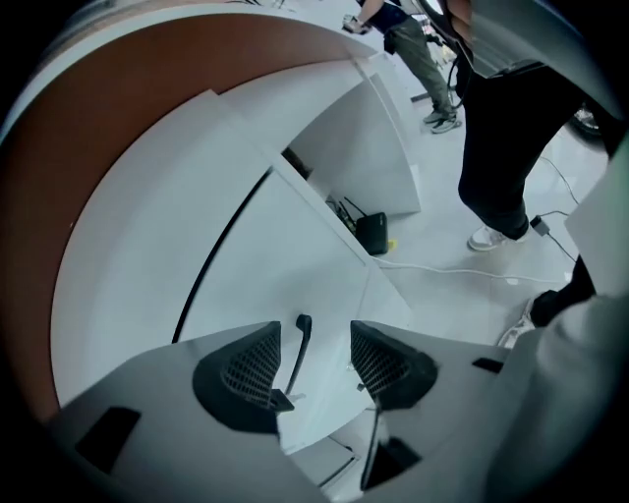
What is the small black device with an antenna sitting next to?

The white cabinet

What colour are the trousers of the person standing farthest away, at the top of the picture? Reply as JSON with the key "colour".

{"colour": "green"}

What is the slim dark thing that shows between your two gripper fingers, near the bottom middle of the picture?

It looks like a slim black handle on a white surface.

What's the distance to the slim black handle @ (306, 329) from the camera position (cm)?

11.1

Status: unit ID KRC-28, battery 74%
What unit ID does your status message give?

KRC-28

